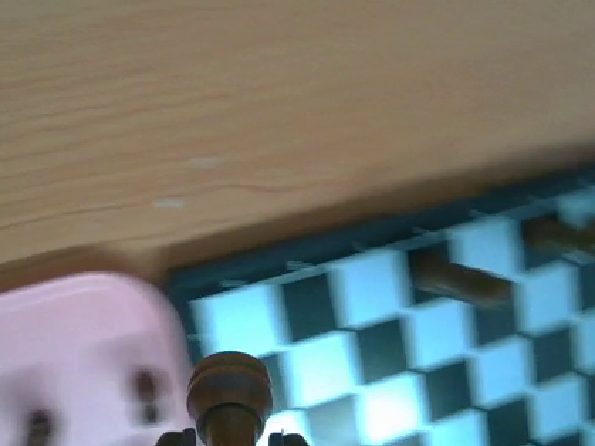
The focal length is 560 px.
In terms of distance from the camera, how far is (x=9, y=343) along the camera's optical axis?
227 mm

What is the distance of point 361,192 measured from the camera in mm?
279

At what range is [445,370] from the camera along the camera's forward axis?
0.284 meters

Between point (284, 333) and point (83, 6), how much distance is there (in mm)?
166

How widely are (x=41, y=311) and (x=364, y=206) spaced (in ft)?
0.522

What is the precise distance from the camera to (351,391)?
0.269 m

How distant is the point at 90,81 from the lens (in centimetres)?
23.2

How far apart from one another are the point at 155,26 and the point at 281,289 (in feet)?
0.418

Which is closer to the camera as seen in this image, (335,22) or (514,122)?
(335,22)

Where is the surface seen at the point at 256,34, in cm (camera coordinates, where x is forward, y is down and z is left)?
(25.5, -8.4, 1.9)

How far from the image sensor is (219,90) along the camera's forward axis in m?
0.251

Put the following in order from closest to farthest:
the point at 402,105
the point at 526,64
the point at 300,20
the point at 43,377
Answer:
1. the point at 43,377
2. the point at 300,20
3. the point at 402,105
4. the point at 526,64

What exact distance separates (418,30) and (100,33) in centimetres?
14.9

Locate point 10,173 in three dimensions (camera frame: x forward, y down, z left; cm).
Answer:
(22.5, -2.1, 12.1)

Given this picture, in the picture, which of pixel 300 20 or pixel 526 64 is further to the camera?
pixel 526 64

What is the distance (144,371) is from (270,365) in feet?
0.193

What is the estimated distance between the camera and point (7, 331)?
0.226 meters

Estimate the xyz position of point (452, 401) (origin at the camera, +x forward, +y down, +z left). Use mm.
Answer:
(288, 91, -79)

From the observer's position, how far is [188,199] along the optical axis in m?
0.251

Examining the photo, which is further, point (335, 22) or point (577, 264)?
point (577, 264)

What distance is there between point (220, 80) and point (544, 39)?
170 millimetres

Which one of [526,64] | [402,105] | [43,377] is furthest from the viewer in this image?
[526,64]

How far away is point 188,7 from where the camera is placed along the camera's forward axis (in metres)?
0.244
